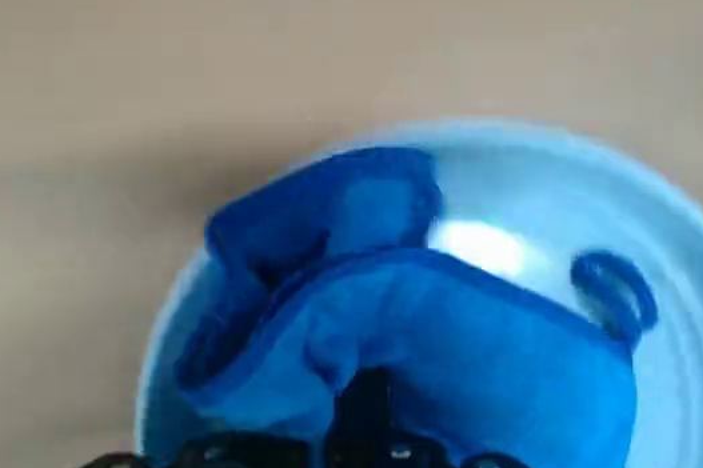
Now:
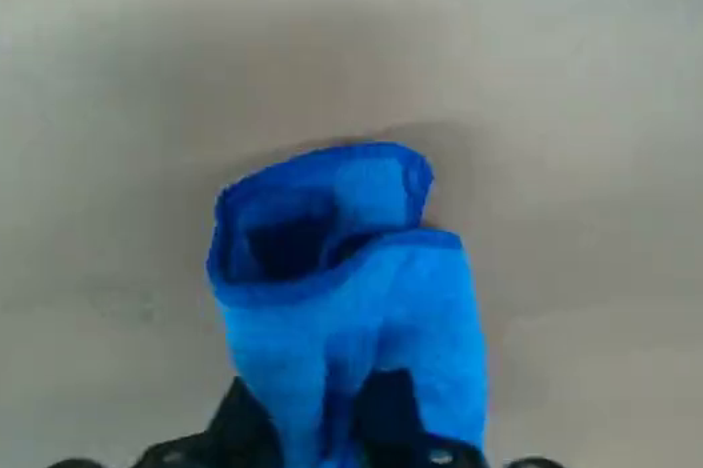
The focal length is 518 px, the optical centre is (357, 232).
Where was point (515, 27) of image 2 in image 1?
out of view
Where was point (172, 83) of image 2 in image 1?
out of view
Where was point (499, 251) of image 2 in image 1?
out of view
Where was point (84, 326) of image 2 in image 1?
out of view
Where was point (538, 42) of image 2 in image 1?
out of view
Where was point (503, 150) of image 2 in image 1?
out of view
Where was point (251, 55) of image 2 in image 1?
out of view
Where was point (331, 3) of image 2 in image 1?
out of view
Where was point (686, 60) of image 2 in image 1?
out of view
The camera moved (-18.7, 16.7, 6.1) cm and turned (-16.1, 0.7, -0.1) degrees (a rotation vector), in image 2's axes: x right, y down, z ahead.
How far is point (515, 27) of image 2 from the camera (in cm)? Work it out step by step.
Match in image 1: out of view, so can't triangulate
Estimated depth ≈ 16.9 cm
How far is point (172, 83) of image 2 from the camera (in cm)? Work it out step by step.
Match in image 1: out of view, so can't triangulate
Estimated depth ≈ 18.0 cm
